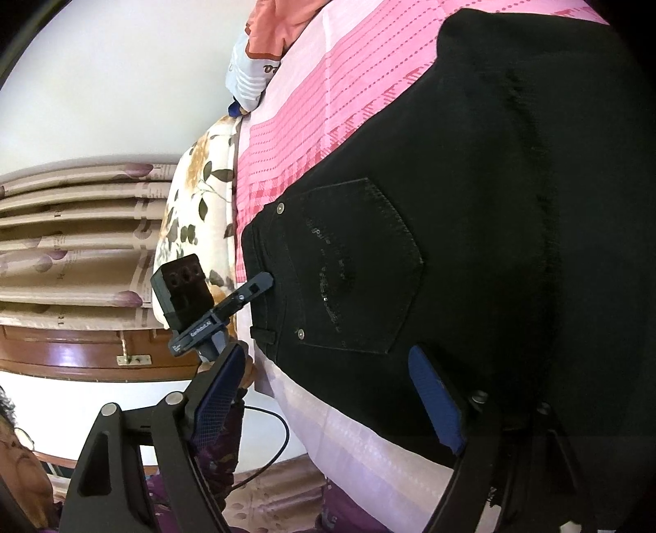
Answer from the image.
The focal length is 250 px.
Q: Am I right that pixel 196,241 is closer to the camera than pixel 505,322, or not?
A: nope
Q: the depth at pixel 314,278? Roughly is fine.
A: 0.19 metres
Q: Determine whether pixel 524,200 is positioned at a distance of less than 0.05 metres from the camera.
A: nope
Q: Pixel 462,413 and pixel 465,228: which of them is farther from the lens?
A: pixel 465,228
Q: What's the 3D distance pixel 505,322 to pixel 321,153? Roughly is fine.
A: 0.22 metres
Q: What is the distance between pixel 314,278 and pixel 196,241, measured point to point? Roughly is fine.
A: 0.49 metres
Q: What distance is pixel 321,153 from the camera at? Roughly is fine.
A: 0.23 metres
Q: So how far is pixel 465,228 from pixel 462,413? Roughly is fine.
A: 0.08 metres
